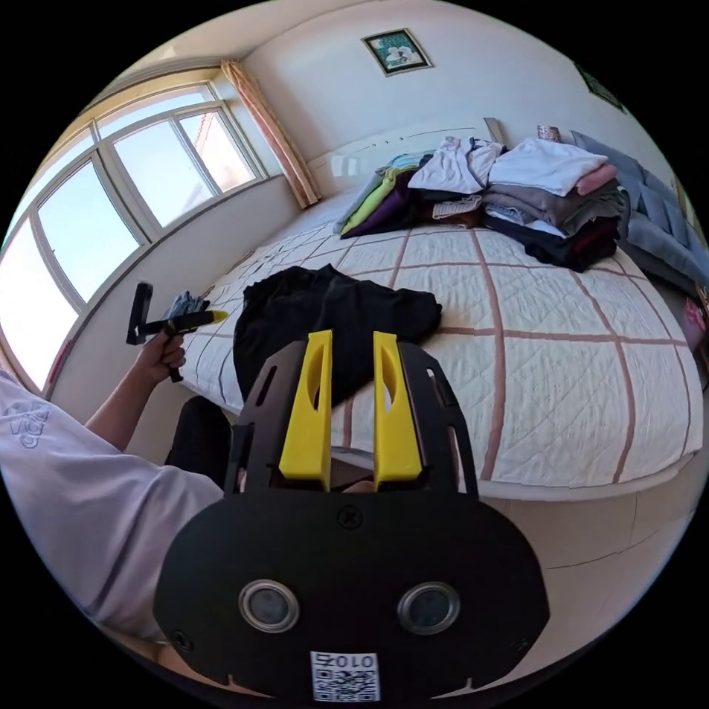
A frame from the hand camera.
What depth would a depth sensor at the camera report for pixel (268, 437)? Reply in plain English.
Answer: About 67 millimeters from the camera.
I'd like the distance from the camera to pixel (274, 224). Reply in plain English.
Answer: Looks like 1643 millimeters.
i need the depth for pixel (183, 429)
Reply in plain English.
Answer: It's roughly 508 millimeters from the lens.
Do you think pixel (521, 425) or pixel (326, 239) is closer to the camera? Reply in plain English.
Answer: I'd say pixel (521, 425).
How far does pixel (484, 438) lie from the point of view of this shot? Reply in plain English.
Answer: About 187 millimeters.
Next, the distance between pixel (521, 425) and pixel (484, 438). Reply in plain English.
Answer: About 43 millimeters, straight-line.
